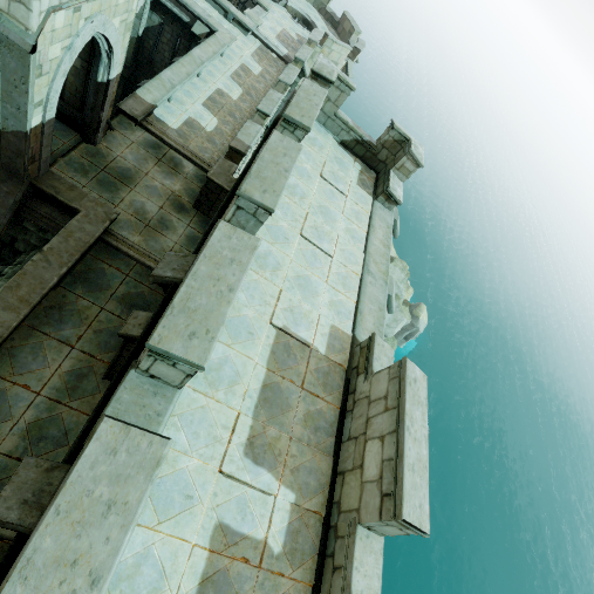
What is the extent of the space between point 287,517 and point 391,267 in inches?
1303

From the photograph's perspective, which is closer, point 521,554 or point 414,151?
point 414,151

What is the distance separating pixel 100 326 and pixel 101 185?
15.7 ft

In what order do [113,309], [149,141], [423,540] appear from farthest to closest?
[423,540]
[149,141]
[113,309]

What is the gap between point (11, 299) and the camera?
8.13m

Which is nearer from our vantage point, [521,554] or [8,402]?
[8,402]

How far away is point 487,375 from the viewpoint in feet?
230

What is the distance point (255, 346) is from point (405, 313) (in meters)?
34.9

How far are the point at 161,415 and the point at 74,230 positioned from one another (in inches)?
303

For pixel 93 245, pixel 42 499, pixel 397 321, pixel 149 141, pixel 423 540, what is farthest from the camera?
pixel 423 540

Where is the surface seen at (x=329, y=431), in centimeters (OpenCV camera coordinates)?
(55, 224, 609)

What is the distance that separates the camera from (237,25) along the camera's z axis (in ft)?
75.8

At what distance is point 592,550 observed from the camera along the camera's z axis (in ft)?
183

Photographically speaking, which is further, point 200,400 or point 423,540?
point 423,540

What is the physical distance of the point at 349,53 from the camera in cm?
2941

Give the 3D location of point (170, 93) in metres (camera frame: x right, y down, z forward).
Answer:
(-5.03, -8.05, 15.44)

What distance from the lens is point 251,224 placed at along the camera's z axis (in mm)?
6189

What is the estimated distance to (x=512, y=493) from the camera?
5023 cm

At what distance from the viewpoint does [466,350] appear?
208 ft

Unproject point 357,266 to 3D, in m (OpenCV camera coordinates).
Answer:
(1.44, -0.70, 8.93)

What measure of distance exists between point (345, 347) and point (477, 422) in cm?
5534

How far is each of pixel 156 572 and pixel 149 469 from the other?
1680mm

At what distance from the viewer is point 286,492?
16.7 feet
